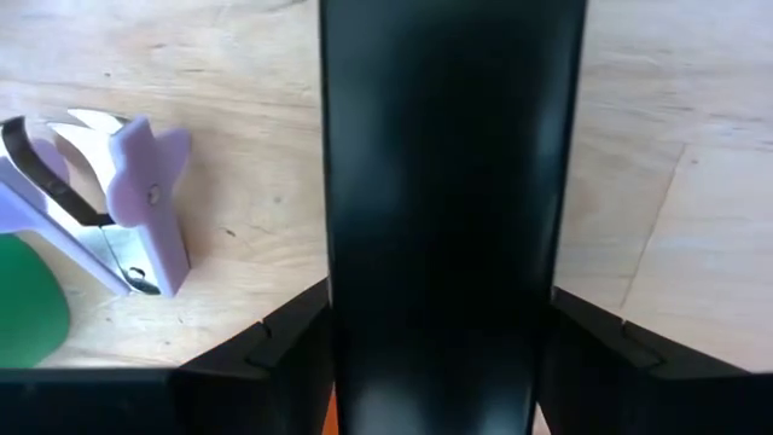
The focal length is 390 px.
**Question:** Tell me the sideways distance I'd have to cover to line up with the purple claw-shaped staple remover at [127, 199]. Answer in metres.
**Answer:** 0.069 to the left

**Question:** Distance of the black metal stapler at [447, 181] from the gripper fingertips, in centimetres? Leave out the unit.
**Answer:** 4.9

